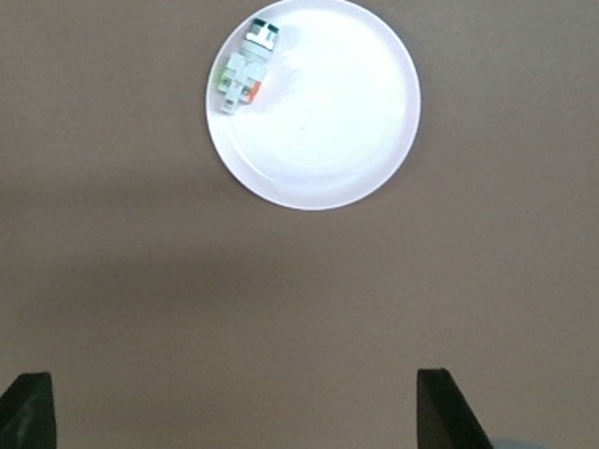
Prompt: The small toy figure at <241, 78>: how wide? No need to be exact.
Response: approximately 3 centimetres

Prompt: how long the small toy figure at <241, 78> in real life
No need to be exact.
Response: approximately 8 centimetres

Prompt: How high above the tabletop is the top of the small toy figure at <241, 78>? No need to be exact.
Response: approximately 4 centimetres

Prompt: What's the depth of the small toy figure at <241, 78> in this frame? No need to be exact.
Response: approximately 51 centimetres

